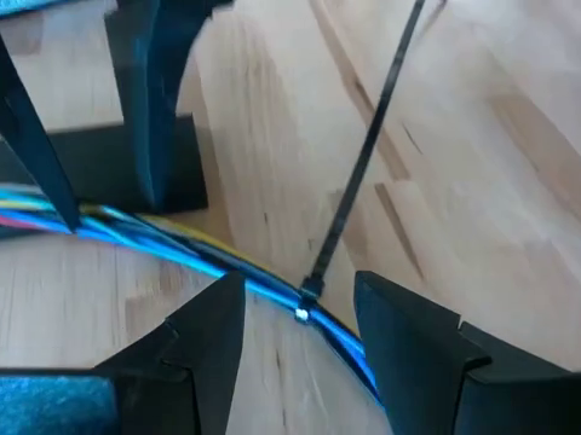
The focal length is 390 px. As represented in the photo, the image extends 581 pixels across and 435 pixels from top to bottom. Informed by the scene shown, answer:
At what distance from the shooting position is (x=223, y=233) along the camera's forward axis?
0.155m

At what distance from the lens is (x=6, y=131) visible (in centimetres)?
10.4

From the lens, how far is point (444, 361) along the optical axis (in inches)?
2.51

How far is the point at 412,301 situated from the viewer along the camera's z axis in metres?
0.086

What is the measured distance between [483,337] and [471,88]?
0.626 ft

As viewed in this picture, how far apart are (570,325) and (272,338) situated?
4.28 inches

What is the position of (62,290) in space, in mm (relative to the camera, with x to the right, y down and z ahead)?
(-82, 26, 134)

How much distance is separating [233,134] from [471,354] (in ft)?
0.487

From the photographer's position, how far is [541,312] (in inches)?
5.92

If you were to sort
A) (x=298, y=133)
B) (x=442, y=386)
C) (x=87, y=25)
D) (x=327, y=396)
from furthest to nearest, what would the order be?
(x=87, y=25) > (x=298, y=133) > (x=327, y=396) > (x=442, y=386)

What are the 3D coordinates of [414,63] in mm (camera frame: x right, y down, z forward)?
(71, -89, 232)

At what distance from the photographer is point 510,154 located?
197 millimetres

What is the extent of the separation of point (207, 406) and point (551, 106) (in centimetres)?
23.9

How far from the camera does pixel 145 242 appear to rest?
0.449 feet

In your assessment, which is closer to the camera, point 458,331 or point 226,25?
point 458,331

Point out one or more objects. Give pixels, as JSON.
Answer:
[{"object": "cables", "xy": [176, 247]}]

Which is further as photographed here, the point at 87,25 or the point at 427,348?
the point at 87,25

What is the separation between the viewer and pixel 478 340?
6.9 cm
